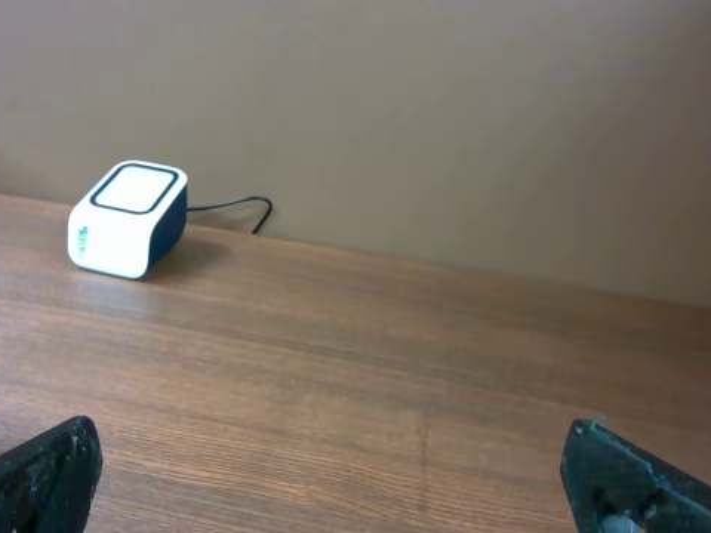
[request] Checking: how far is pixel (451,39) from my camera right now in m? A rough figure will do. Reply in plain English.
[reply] Pixel (451,39) has a depth from the camera of 0.53 m.
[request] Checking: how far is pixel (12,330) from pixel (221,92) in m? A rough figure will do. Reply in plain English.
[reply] Measured in 3D, the distance from pixel (12,330) to pixel (221,92) is 0.34 m.
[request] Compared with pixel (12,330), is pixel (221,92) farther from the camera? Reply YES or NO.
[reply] YES
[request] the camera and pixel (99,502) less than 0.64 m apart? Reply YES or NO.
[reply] YES
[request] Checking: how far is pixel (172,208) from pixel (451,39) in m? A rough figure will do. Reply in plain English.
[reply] The actual distance between pixel (172,208) and pixel (451,39) is close to 0.35 m.
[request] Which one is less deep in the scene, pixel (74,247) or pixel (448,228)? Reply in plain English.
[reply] Depth-wise, of pixel (74,247) and pixel (448,228), the nearer is pixel (74,247).
